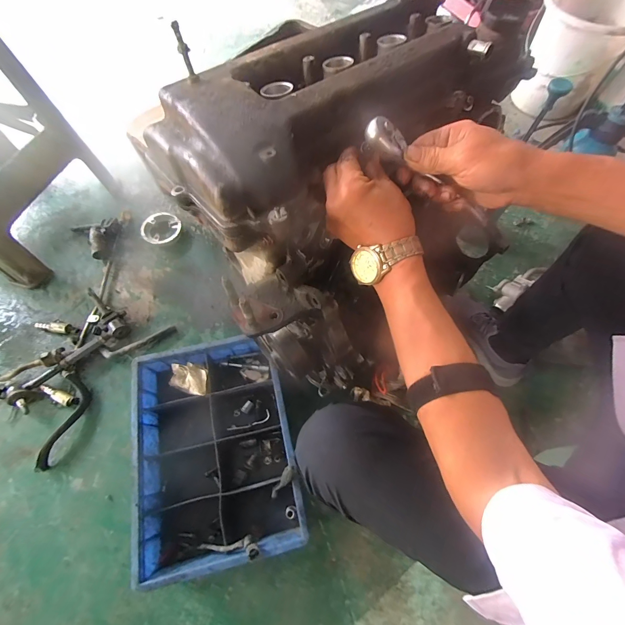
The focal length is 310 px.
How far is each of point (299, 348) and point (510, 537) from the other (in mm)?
301

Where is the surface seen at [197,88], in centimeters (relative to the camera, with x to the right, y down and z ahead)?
(-11.4, -22.3, 30.7)

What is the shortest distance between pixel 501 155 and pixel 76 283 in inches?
40.30

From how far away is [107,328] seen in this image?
793mm

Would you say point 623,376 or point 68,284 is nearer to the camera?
point 623,376

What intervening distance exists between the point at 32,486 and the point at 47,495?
1.58 inches

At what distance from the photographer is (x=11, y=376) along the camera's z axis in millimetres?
725

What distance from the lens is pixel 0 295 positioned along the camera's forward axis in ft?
2.793

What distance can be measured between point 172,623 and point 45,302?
0.818 metres

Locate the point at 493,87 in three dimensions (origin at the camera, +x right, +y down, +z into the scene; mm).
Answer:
(251, -312, 428)

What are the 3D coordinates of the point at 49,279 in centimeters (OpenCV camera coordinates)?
(-72.9, -9.2, 85.3)

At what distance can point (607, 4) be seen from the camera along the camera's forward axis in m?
1.042

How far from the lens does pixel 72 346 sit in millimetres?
795

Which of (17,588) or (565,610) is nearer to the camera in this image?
(565,610)

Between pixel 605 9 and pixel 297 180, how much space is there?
1.555m

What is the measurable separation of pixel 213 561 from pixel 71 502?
0.345 metres

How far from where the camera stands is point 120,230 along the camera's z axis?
0.932 m

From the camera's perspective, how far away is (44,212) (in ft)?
3.216

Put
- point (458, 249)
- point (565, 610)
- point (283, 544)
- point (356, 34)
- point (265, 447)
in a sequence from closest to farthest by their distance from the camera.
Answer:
point (565, 610), point (356, 34), point (283, 544), point (458, 249), point (265, 447)

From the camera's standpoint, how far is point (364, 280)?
32.1 cm

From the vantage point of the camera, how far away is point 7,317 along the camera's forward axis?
82.5 centimetres

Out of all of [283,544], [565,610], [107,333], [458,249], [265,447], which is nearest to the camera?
[565,610]

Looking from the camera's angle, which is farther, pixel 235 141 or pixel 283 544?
pixel 283 544
